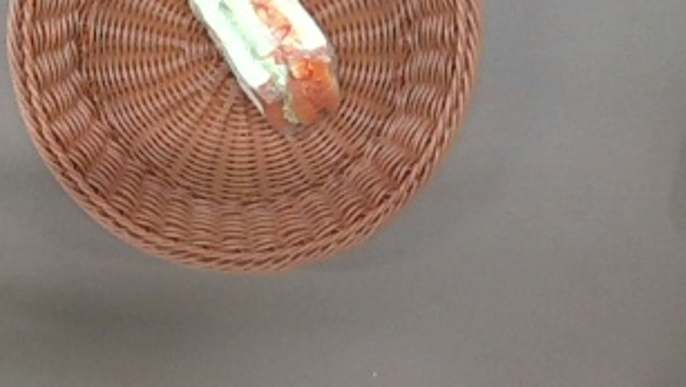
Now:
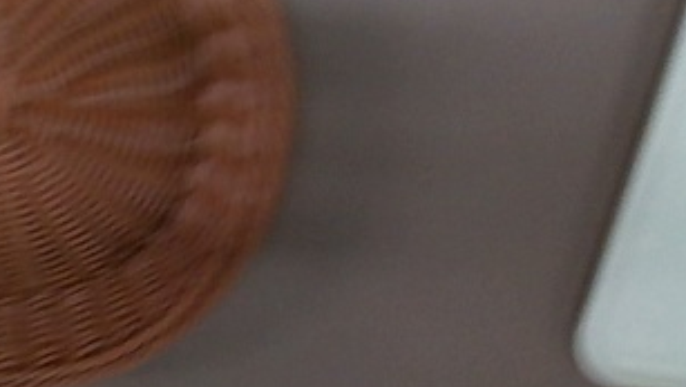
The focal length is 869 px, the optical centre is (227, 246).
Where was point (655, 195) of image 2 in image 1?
out of view
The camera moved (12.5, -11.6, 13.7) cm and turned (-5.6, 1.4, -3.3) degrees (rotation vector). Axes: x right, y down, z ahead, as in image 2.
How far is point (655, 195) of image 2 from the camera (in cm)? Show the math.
Same point in image 1: out of view, so can't triangulate
Depth by eye ≈ 44.6 cm
